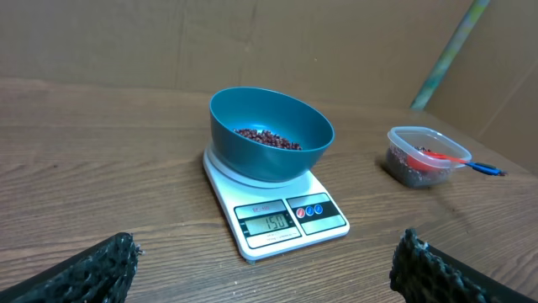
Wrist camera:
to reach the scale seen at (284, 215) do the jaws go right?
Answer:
yes
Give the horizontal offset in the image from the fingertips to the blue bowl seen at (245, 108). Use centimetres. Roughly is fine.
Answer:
left: 4
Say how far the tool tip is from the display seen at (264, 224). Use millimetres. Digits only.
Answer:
224
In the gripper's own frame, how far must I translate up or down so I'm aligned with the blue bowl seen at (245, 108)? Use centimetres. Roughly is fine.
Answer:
down: 5
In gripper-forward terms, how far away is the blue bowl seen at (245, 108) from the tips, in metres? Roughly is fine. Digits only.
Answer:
0.34
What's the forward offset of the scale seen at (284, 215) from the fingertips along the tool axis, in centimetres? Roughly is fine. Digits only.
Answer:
19
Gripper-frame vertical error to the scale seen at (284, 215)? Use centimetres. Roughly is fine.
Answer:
down: 14
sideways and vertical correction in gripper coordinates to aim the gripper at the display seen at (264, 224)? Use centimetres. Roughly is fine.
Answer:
left: 1, then down: 14
